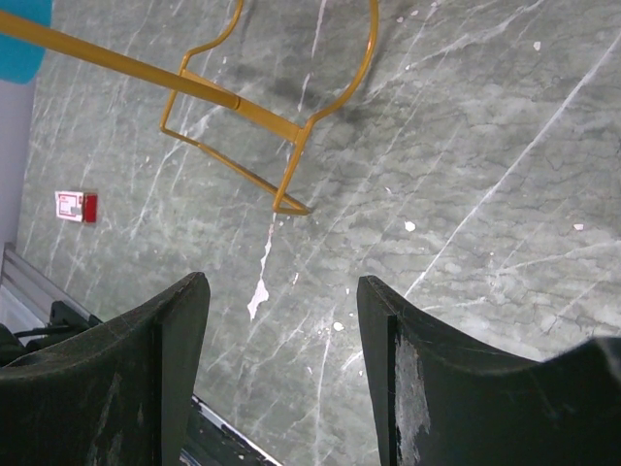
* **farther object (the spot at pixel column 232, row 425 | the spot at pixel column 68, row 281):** the spot at pixel column 68, row 281
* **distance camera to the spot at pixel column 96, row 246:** 51.6 centimetres
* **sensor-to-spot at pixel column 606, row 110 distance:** 22.8 centimetres
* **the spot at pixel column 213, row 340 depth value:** 39.8 centimetres
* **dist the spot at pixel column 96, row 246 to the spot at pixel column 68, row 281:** 8.8 centimetres
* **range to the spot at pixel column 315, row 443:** 33.3 centimetres
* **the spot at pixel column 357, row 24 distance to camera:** 31.2 centimetres
